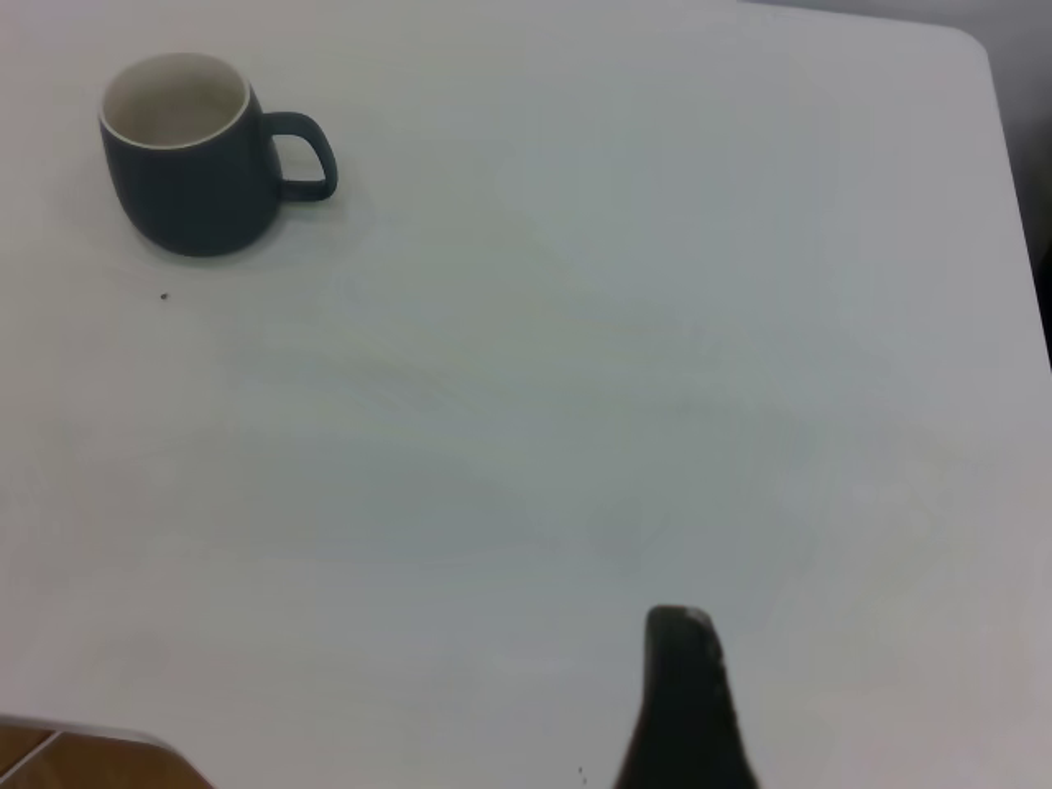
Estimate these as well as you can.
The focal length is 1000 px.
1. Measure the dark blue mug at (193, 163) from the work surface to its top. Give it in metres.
~0.100 metres
